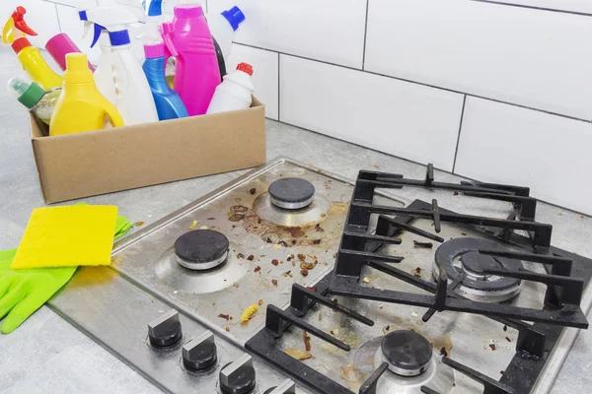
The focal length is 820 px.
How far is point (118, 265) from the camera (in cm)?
121.0
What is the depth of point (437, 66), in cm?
140.7
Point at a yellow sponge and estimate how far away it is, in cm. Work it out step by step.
Position in the image: (67, 236)
Opposite edges: (17, 250), (114, 225)
Apparent size = √((114 − 17)² + (250 − 225)²) = 100 px
Actual size ≈ 15.1 cm
Depth = focal length × actual size / apparent size = 820 × 15.1 / 100 = 123.8 cm
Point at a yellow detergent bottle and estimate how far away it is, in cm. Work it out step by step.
Position in the image: (81, 101)
Opposite edges: (75, 53), (84, 130)
Apparent size = √((84 − 75)² + (130 − 53)²) = 78 px
Actual size ≈ 12.6 cm
Depth = focal length × actual size / apparent size = 820 × 12.6 / 78 = 132.5 cm
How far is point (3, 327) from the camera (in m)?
1.09
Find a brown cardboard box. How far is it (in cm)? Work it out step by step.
Position in the image: (147, 153)
Opposite edges: (38, 168), (263, 135)
Apparent size = √((263 − 38)² + (168 − 135)²) = 227 px
Actual size ≈ 38.4 cm
Depth = focal length × actual size / apparent size = 820 × 38.4 / 227 = 138.7 cm
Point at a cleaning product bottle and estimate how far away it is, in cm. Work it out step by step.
Position in the image: (125, 66)
Opposite edges: (108, 7), (142, 122)
Apparent size = √((142 − 108)² + (122 − 7)²) = 120 px
Actual size ≈ 20.1 cm
Depth = focal length × actual size / apparent size = 820 × 20.1 / 120 = 137.3 cm
